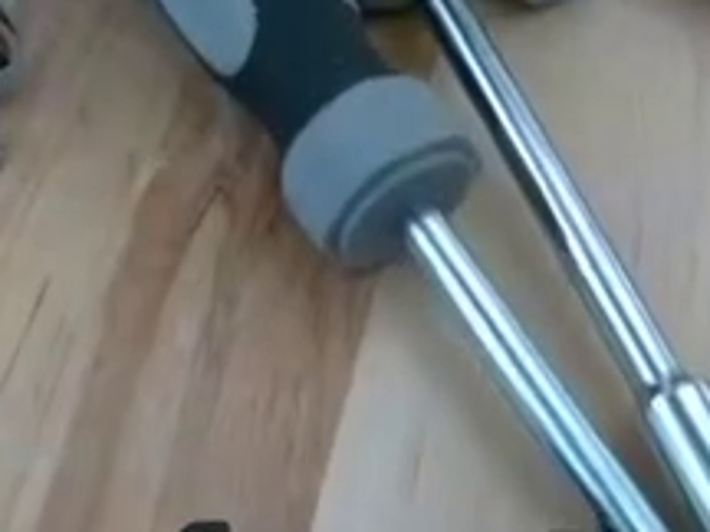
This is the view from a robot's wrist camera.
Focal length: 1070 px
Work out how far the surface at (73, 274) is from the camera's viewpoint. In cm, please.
12.3 centimetres
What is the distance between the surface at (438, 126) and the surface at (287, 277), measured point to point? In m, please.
0.026 metres
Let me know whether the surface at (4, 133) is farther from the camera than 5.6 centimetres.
Yes
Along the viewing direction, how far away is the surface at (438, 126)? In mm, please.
111 millimetres
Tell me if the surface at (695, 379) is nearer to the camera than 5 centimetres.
No
